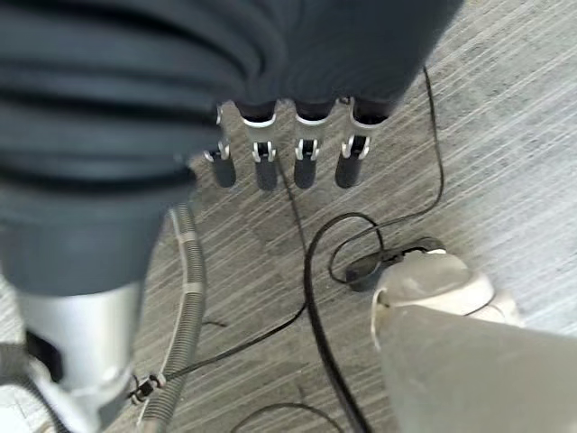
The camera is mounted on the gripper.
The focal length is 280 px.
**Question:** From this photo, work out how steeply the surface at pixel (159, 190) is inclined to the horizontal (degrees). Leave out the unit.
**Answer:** 52

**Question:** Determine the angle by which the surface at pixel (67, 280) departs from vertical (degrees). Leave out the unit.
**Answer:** 42

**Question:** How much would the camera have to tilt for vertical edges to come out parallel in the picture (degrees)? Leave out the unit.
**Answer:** 80

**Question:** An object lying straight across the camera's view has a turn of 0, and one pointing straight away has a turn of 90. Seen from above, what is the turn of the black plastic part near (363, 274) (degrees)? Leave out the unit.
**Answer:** 34

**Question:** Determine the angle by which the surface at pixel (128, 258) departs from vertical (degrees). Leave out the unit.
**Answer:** 22

